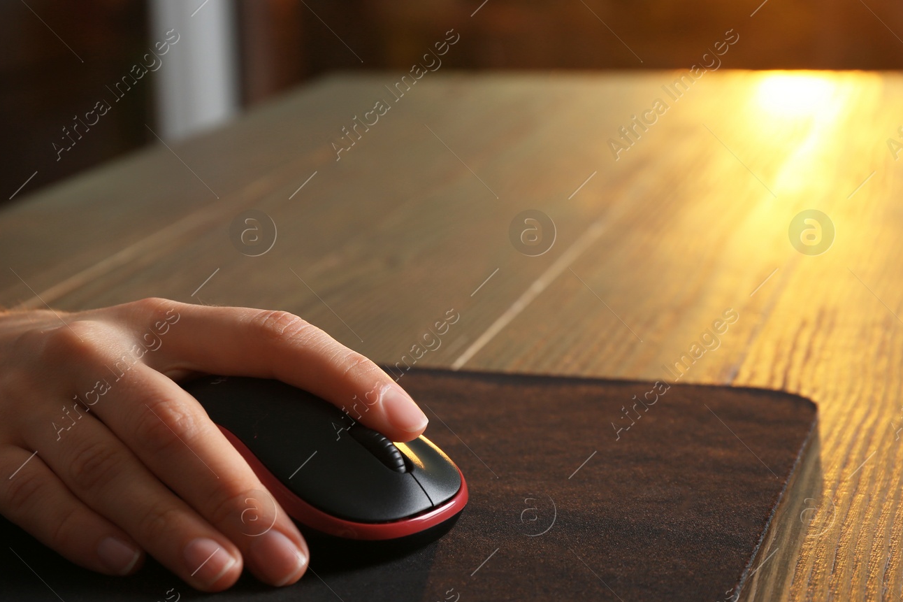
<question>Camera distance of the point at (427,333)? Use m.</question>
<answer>0.655</answer>
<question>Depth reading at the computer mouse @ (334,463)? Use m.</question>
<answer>0.461</answer>
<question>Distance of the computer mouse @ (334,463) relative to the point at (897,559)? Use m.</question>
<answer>0.157</answer>
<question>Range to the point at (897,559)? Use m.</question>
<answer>0.457</answer>
